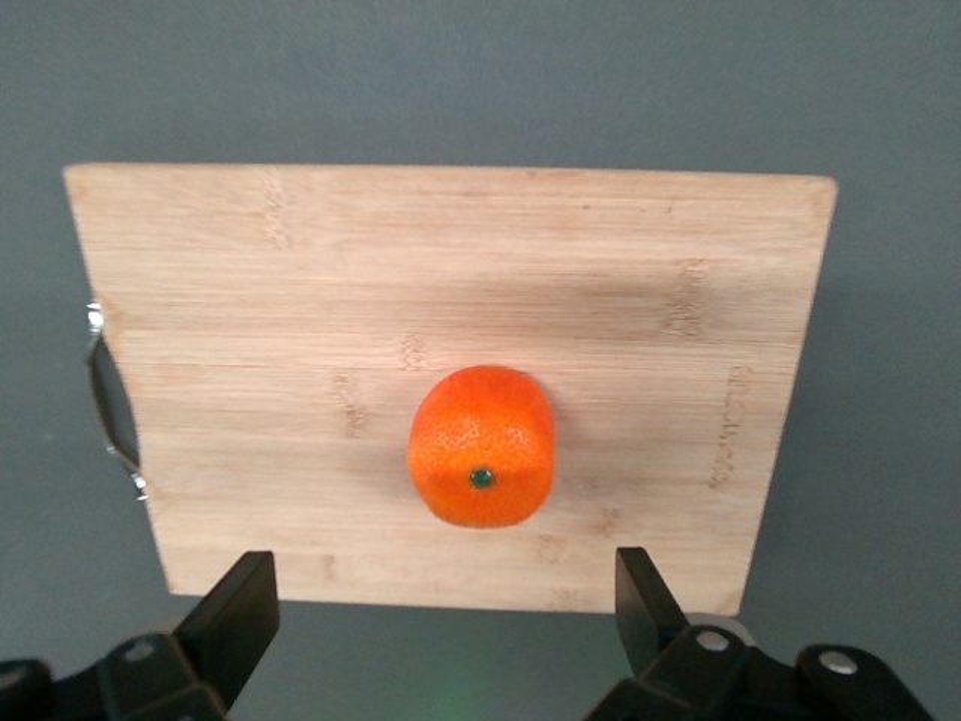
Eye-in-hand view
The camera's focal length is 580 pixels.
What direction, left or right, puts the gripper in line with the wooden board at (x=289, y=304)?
Left, judging by the image.
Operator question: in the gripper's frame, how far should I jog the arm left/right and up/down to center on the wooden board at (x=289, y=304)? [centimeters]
It's 8.1 centimeters to the left and 8.2 centimeters up in the gripper's frame.
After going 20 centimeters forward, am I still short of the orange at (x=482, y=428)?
No
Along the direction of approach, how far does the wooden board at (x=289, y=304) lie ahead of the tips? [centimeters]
About 11.3 centimeters.
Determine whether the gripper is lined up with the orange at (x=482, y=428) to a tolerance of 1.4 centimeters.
No
